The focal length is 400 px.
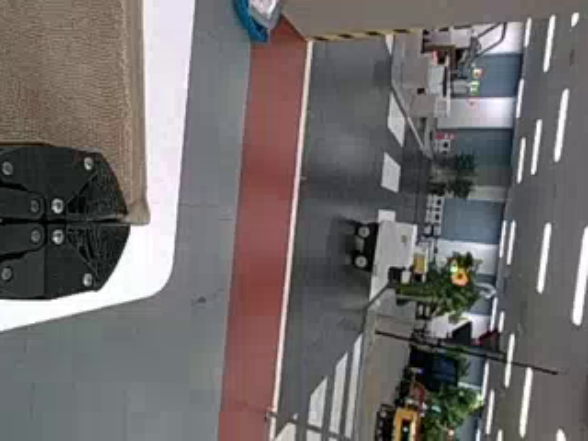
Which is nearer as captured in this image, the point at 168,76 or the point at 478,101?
the point at 168,76

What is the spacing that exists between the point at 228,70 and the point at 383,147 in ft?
15.299

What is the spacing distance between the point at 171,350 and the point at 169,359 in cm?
4.3

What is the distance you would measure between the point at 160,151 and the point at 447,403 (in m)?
13.757

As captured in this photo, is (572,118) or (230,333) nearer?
(230,333)

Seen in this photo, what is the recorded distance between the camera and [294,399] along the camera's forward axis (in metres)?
3.601

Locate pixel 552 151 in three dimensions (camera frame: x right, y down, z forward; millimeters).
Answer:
(4999, -1345, 8141)

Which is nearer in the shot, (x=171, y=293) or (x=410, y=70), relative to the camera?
(x=171, y=293)

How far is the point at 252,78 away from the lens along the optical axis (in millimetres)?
2258

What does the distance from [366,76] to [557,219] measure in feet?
14.910

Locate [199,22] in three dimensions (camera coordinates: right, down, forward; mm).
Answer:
(-428, -890, 1754)

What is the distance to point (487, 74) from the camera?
1348.6 centimetres

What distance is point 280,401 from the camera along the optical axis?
3.263 metres

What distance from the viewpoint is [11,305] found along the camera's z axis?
1.001 ft

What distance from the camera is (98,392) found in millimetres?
1414

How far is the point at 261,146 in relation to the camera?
2467mm

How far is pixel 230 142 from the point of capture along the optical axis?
83.17 inches
